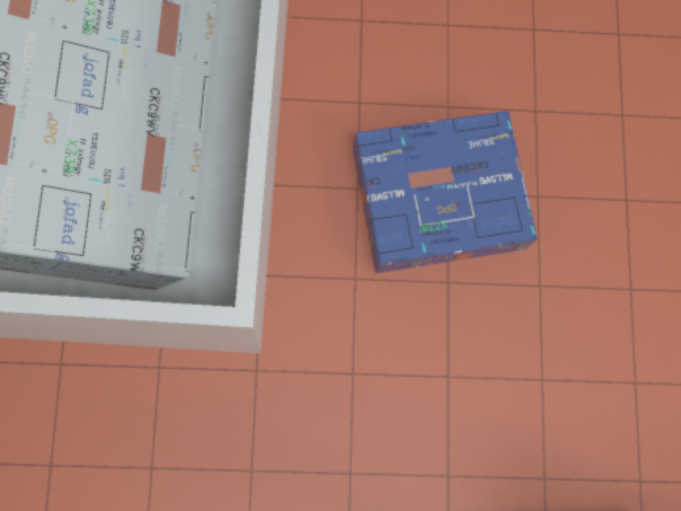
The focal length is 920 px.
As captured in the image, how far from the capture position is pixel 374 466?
510mm

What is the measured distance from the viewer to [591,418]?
522 mm

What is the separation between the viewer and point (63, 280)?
517 millimetres

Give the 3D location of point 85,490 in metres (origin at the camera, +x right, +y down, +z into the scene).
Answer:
(-0.136, 0.125, 0.499)

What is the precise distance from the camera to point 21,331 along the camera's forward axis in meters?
0.475

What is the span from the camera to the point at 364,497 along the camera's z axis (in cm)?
50.7

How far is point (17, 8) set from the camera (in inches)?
17.71

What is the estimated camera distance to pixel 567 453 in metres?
0.517

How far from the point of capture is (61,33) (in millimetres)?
459

